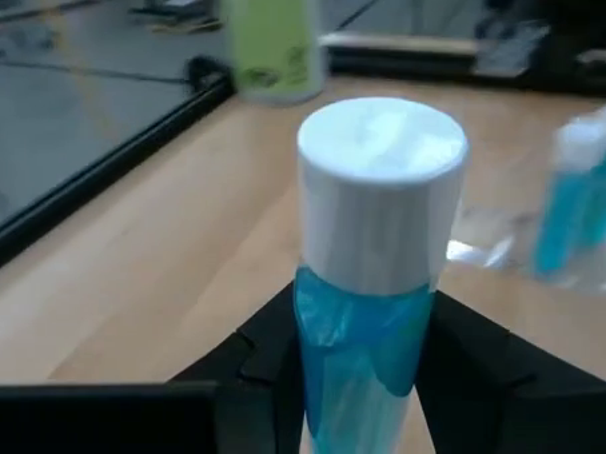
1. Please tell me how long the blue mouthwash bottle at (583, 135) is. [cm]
Approximately 10 cm.
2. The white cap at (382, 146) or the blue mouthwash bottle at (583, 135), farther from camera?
The blue mouthwash bottle.
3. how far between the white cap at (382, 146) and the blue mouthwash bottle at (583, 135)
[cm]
Approximately 22 cm.
